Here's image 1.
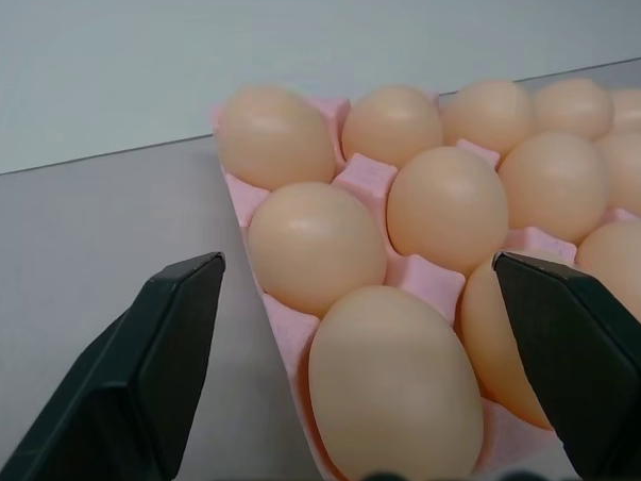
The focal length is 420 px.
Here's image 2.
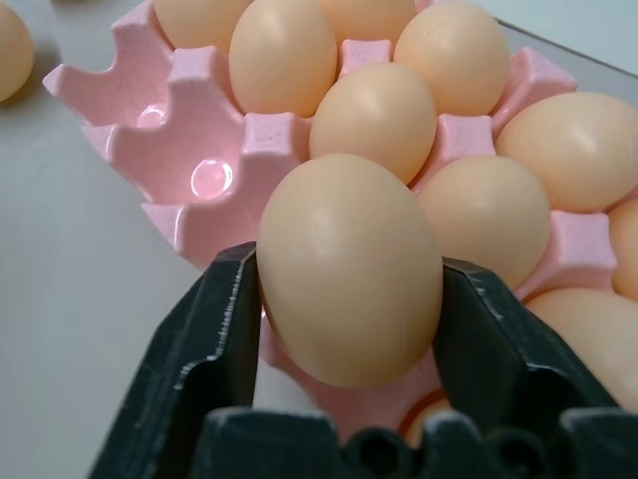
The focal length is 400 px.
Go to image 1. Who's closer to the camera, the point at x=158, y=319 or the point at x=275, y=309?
the point at x=158, y=319
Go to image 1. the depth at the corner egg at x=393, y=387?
about 3.3 in
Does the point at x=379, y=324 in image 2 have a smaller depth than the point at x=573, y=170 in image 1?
yes
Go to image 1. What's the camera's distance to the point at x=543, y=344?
about 3.2 in
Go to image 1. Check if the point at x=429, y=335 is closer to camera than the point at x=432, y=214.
yes
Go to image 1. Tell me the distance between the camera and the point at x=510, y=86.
about 6.5 in
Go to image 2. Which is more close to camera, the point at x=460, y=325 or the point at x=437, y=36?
the point at x=460, y=325
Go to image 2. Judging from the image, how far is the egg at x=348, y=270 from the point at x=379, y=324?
about 0.5 in
